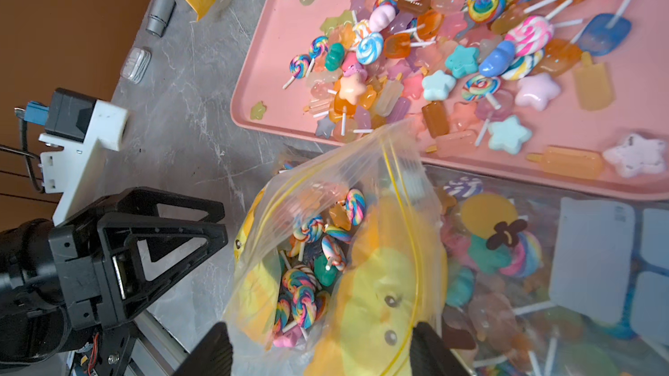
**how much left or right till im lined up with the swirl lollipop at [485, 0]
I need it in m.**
0.119 metres to the right, more or less.

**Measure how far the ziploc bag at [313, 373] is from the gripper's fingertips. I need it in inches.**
Close to 5.4 inches.

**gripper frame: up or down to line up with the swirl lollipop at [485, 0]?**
Move the gripper up.

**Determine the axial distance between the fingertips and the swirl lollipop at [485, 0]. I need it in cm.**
Something like 18.4 centimetres.

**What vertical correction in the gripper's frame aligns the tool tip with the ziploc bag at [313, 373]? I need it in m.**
It's 0.121 metres down.

